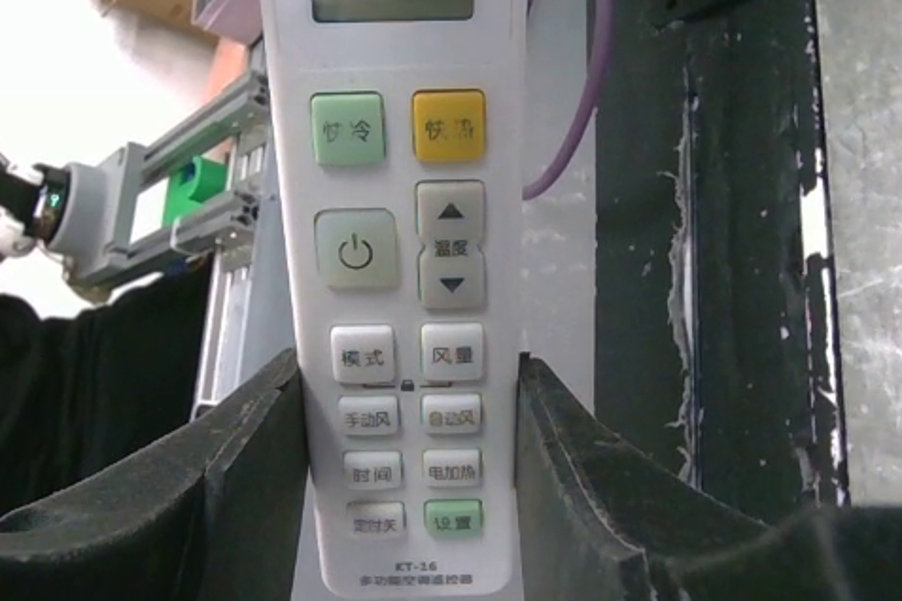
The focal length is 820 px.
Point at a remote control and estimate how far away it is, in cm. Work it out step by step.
Position in the image: (394, 254)
Edge pixels: (283, 211), (521, 198)
Apparent size = √((521 − 283)² + (211 − 198)²) = 238 px
True size ≈ 3.4 cm
Depth = focal length × true size ÷ apparent size = 820 × 3.4 ÷ 238 = 11.7 cm
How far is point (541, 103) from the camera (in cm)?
48.0
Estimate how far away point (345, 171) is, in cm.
11.7
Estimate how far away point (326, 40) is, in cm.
11.0
